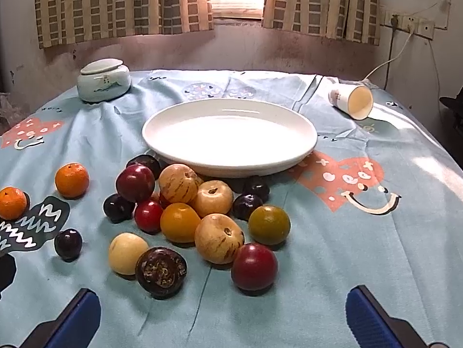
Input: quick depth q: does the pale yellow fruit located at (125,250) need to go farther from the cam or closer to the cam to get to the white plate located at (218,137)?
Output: farther
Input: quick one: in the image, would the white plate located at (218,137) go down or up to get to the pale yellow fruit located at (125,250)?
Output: down
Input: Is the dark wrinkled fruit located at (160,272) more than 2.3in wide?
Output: no
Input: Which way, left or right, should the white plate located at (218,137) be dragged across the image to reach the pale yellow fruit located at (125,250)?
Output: left
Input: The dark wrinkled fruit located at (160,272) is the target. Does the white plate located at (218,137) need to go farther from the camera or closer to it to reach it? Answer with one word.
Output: closer
